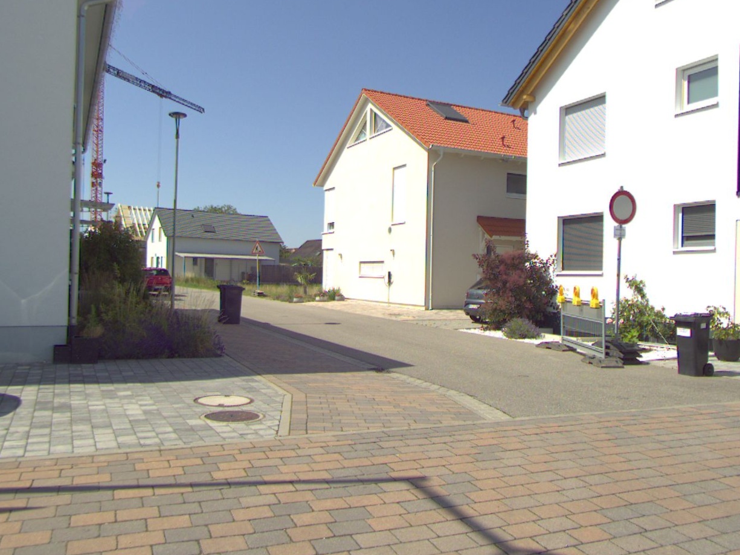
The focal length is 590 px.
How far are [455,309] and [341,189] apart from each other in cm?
984

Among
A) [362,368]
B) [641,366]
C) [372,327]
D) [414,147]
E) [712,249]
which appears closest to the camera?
[362,368]

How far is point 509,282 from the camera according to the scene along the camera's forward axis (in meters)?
15.9

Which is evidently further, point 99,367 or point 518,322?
point 518,322

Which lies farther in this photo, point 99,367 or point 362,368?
point 362,368

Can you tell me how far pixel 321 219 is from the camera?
3037 centimetres

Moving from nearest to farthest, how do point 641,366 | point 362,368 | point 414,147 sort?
1. point 362,368
2. point 641,366
3. point 414,147

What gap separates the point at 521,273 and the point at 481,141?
866cm

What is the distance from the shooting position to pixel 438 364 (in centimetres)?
978

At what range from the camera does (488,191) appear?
2351 centimetres

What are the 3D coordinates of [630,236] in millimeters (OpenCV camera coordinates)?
(5996, -920, 14222)

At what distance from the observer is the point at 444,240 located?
22559mm

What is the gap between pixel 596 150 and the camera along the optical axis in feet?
49.6

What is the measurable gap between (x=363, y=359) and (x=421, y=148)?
1357 cm

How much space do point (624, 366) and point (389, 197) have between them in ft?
51.2

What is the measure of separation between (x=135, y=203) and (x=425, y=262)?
63924 millimetres

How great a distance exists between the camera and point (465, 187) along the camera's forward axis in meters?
22.9

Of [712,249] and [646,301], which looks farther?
[646,301]

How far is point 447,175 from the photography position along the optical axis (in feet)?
73.9

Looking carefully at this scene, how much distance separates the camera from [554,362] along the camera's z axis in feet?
33.6

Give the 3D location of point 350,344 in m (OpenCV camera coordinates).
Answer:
(-0.42, 1.29, 11.99)

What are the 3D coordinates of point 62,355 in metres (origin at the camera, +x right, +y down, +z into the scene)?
(-4.54, 1.11, 8.50)

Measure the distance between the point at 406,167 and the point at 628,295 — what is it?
11.0m
